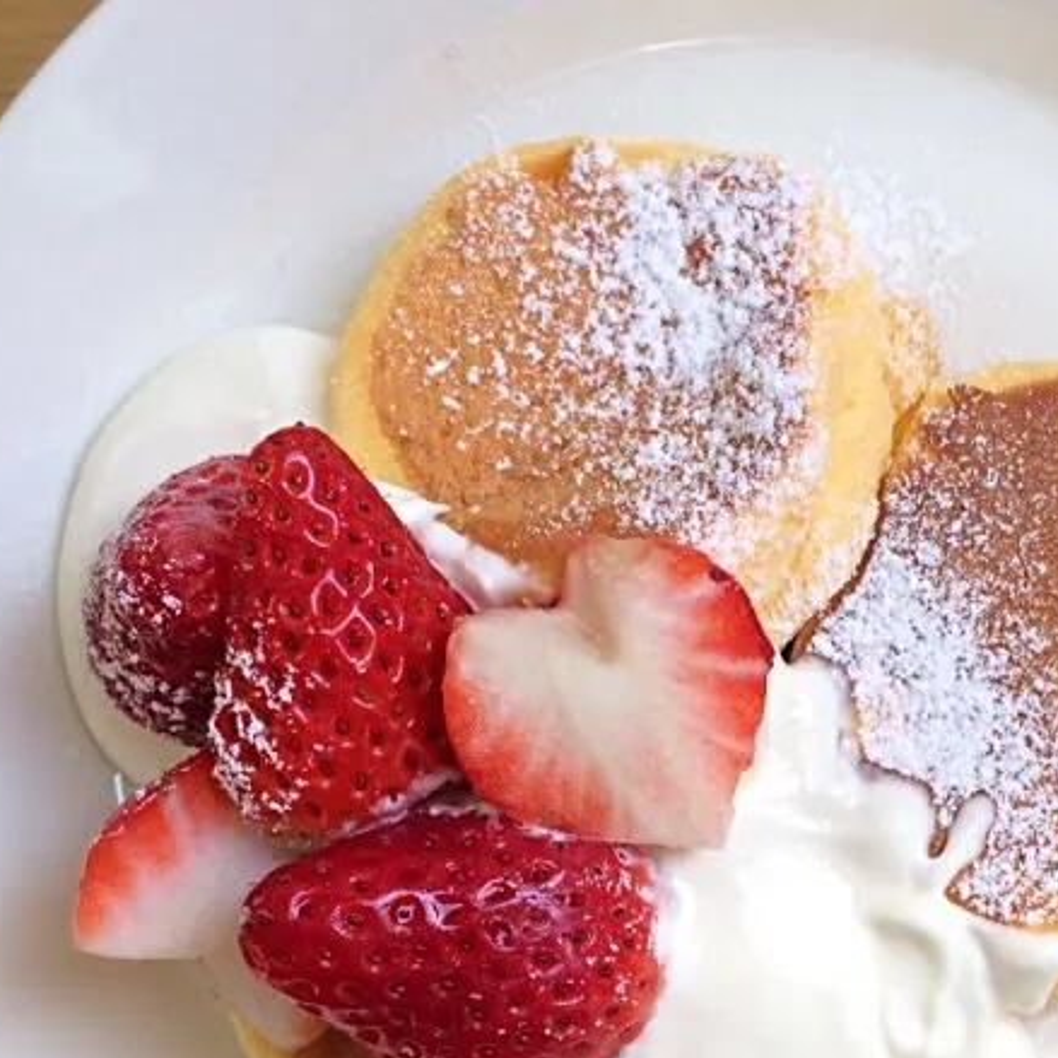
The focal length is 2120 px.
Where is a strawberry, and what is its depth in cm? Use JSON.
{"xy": [468, 950], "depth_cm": 24.8}
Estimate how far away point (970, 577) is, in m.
0.286
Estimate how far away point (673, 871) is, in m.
0.268
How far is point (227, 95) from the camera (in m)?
0.302
